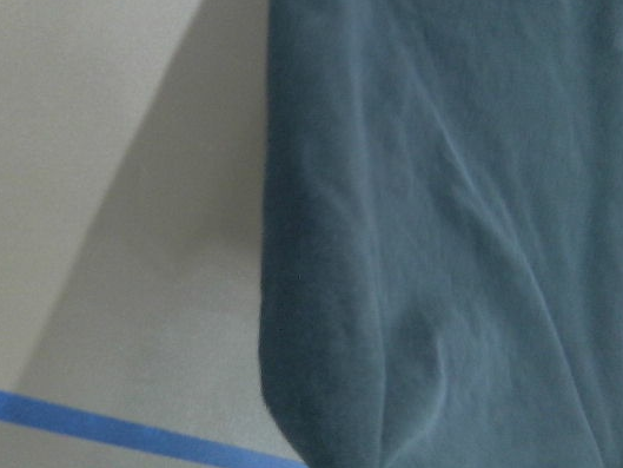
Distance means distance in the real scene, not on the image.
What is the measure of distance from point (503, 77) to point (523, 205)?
0.059 metres

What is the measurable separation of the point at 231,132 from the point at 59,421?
0.119 meters

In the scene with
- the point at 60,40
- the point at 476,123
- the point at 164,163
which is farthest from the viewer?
the point at 476,123

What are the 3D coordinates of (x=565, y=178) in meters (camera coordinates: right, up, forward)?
(0.123, 0.027, 0.263)

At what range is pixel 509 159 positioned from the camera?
0.245m

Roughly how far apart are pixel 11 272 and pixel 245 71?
105 mm

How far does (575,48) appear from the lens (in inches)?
10.01

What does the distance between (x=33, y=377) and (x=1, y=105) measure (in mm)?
90

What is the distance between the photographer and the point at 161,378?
0.684 ft

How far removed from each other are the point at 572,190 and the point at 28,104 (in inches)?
9.31

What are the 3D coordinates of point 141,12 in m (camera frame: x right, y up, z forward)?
(-0.056, 0.074, 0.180)

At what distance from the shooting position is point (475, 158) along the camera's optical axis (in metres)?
0.235

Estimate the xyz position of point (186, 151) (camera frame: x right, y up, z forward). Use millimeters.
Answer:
(-45, 30, 195)

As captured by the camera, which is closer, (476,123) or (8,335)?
(8,335)

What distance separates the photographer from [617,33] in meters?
0.260

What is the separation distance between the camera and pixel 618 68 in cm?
26.4

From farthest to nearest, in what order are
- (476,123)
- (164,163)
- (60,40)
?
(476,123)
(164,163)
(60,40)

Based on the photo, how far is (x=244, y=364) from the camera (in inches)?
8.80

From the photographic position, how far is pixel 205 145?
7.79 inches

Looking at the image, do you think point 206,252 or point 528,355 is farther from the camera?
point 528,355

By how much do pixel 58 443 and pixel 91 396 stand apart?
0.019m

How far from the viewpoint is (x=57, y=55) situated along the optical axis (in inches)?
6.75

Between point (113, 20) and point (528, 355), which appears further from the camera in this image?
point (528, 355)
